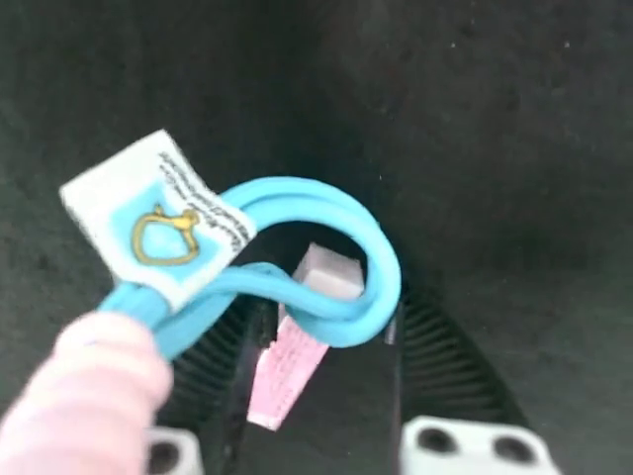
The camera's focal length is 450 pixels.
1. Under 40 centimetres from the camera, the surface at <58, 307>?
yes
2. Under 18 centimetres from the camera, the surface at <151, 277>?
yes
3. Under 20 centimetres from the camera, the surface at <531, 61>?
yes
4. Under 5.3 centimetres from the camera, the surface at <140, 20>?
no
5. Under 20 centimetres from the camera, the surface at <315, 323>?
yes
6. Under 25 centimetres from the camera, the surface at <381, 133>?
yes
